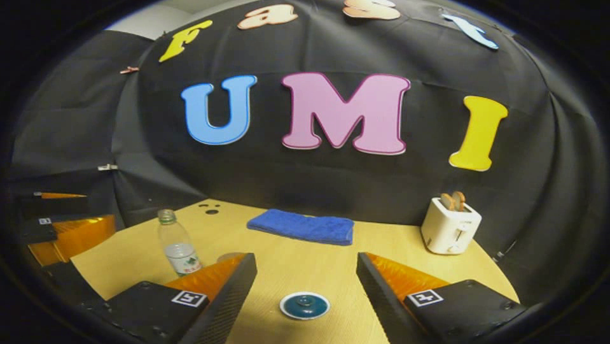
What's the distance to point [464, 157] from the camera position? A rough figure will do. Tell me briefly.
Point [464, 157] sits 52 centimeters from the camera.

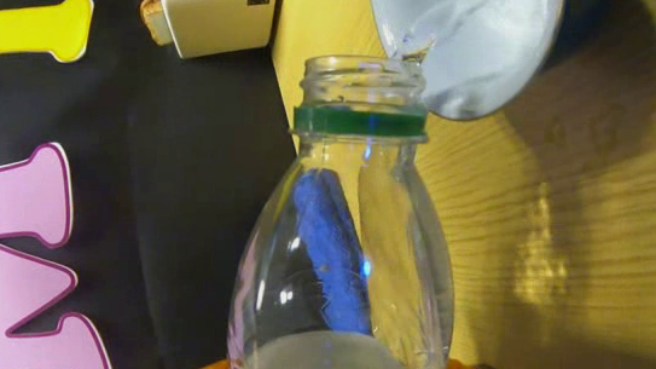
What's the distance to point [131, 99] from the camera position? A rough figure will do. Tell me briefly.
Point [131, 99] sits 41 centimeters from the camera.

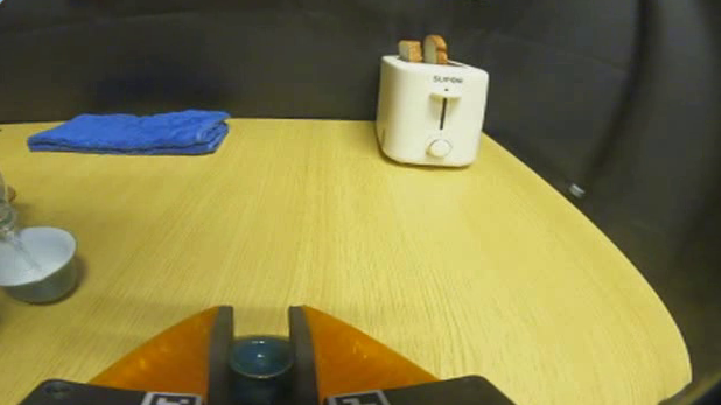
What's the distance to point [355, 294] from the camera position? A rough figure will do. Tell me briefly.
Point [355, 294] sits 29 centimeters from the camera.

